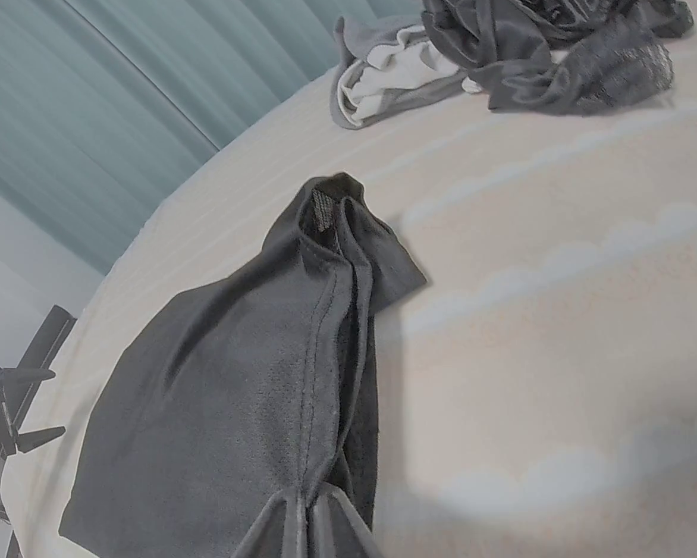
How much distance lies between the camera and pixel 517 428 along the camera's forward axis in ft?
0.28

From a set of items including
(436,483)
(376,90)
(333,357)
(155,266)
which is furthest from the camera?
(155,266)

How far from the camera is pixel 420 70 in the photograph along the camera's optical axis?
0.877ft

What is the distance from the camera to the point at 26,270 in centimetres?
152.8

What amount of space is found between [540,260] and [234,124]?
1625 mm

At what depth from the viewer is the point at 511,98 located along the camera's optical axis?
20.3 cm

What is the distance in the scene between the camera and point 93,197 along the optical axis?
152.0 centimetres

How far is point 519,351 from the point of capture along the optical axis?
0.341 ft

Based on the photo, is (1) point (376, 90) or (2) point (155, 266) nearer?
(1) point (376, 90)

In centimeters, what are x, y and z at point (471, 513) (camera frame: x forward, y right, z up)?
(7.5, 4.1, -6.9)

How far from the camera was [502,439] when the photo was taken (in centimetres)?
8.7

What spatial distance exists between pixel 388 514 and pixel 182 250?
1.598ft

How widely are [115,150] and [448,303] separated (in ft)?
6.45

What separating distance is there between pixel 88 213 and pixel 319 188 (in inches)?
87.87

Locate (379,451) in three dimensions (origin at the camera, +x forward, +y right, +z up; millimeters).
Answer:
(103, 13, -63)

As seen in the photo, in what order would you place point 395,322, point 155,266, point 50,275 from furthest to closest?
1. point 50,275
2. point 155,266
3. point 395,322

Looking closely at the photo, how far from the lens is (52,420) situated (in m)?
0.37

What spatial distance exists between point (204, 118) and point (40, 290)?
5.858 feet

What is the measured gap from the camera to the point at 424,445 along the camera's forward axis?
98mm

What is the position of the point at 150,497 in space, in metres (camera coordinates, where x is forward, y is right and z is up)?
(0.120, -0.108, -0.119)

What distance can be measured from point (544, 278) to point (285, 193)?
0.933ft

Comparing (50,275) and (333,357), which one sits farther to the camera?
(50,275)

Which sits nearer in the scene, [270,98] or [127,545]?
[127,545]
